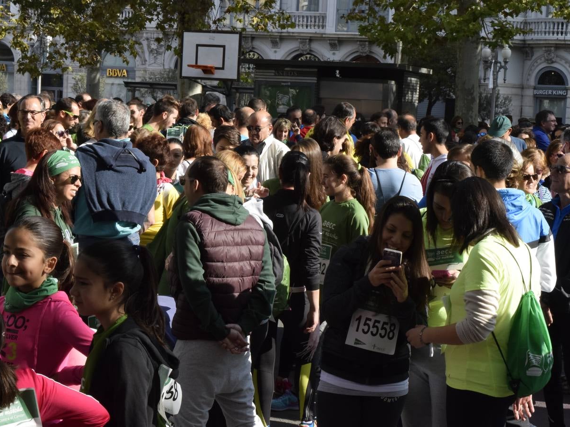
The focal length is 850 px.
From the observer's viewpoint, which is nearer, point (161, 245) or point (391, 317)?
point (391, 317)

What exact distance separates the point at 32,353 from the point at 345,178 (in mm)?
2814

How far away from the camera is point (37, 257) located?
359 centimetres

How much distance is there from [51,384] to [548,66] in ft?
141

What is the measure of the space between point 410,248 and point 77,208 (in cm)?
253

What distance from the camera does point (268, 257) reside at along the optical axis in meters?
4.49

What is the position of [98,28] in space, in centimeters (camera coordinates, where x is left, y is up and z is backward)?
(519, 516, -2355)

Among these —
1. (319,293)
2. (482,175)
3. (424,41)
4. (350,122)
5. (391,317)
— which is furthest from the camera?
(424,41)

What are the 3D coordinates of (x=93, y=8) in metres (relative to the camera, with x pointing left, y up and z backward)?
(5.25, 5.62, -23.25)

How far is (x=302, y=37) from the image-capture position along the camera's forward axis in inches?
1762

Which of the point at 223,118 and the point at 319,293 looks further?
the point at 223,118

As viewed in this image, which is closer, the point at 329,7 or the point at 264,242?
the point at 264,242

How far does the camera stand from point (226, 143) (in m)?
7.28

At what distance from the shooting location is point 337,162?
5735mm

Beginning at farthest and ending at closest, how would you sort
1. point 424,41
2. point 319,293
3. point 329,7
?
point 329,7 → point 424,41 → point 319,293

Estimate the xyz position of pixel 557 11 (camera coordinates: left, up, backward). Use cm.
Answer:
(-654, 486, -2020)

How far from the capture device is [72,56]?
995 inches

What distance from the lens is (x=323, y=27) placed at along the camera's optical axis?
4439 centimetres

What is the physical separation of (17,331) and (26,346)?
8cm

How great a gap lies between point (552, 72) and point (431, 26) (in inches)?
1061

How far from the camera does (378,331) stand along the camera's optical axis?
3859mm

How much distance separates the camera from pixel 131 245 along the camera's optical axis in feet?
11.1

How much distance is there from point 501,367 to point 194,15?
17.3 metres
